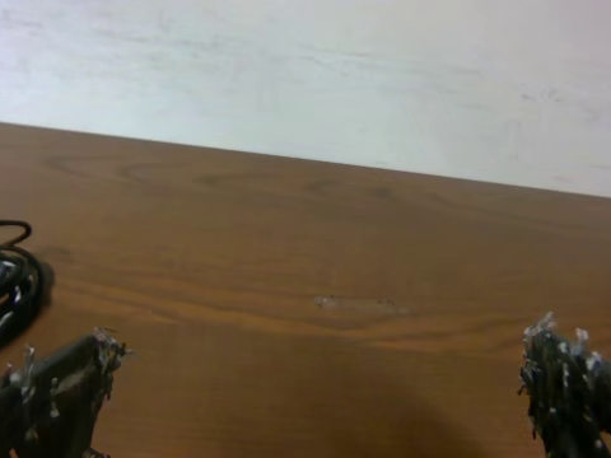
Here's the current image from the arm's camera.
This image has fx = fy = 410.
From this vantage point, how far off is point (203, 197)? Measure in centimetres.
48.6

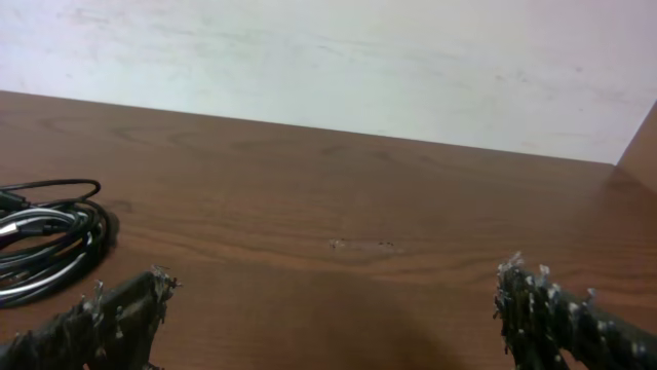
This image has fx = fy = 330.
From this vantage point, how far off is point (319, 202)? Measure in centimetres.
41.8

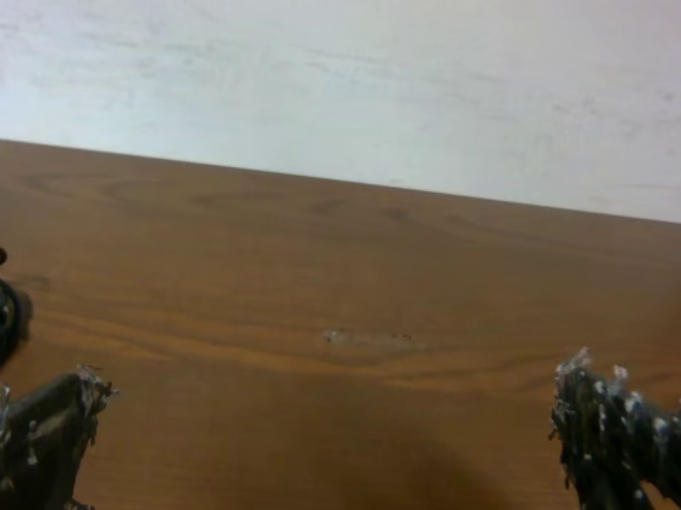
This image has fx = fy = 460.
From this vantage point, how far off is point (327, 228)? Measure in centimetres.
50.0

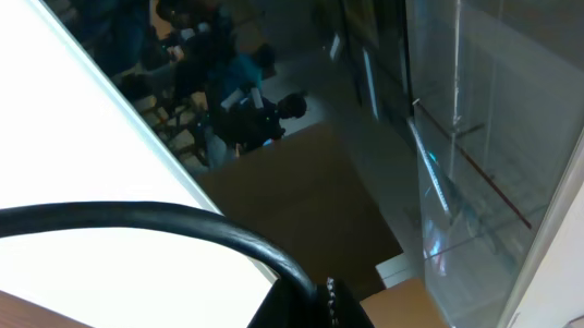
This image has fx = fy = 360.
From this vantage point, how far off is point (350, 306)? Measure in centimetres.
7.4

